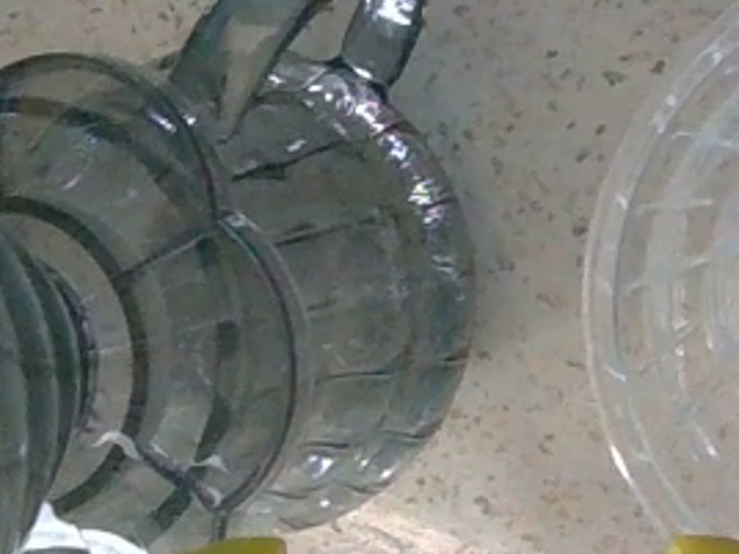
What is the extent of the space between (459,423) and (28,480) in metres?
0.150

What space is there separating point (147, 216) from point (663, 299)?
0.086m

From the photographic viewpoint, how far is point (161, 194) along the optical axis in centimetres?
15.9

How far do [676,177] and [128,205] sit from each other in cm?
8.2

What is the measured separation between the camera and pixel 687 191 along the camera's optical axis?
0.165 m

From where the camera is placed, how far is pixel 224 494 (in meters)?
0.167

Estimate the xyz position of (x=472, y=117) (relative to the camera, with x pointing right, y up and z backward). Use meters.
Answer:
(0.024, 0.037, -0.244)

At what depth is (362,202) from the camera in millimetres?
219

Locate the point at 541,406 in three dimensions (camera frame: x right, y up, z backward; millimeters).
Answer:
(39, -29, -245)

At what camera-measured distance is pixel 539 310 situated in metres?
0.243

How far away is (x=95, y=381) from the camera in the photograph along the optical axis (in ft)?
0.479

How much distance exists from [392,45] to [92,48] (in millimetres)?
85

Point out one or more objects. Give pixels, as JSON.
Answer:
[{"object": "ribbed grey cup", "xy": [318, 318]}]

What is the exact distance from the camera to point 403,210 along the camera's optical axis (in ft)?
0.755

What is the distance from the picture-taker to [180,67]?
170mm
